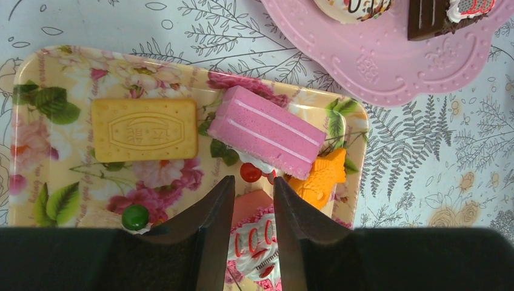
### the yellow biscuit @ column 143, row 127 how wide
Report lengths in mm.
Approximately 34 mm.

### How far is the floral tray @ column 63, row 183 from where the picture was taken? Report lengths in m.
Depth: 0.146 m.

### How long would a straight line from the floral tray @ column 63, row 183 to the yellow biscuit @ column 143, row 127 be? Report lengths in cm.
Looks like 5.5 cm.

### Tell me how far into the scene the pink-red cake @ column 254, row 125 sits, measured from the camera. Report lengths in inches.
Roughly 5.9 in from the viewpoint.

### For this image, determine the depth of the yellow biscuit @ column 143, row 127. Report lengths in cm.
The depth is 14.7 cm.

